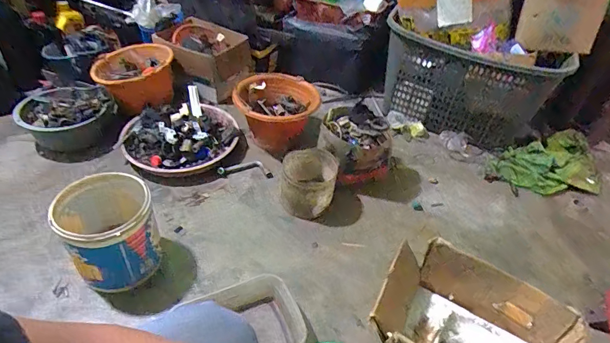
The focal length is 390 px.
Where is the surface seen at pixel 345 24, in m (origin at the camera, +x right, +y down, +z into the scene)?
(0.141, -0.518, 1.381)

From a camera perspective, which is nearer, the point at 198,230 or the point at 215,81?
the point at 198,230

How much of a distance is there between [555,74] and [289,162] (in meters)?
0.783

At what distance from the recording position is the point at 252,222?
1036 millimetres

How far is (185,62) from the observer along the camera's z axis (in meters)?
1.298

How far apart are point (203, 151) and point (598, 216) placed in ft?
3.745

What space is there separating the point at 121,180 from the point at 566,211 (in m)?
1.188

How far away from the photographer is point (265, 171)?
1154mm

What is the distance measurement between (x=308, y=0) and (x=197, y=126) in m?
0.685

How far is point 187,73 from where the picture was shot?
1.340 m

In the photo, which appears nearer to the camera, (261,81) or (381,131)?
(381,131)

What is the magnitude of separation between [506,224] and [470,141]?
12.65 inches

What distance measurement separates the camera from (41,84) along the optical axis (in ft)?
4.269

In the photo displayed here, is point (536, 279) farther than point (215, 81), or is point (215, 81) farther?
point (215, 81)

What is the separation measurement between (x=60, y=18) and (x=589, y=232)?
1758mm

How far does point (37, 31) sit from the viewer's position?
4.243 ft

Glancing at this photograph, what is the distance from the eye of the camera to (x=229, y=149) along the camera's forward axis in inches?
45.82

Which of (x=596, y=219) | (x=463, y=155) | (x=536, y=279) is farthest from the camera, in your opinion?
(x=463, y=155)

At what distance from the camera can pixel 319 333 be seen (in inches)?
32.53

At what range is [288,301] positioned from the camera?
0.852 metres

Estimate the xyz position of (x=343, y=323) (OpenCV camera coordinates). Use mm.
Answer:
(81, 322, 833)

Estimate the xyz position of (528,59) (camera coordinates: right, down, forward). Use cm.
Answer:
(65.4, -32.8, 114.5)

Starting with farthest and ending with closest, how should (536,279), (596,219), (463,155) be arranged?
(463,155) > (596,219) > (536,279)
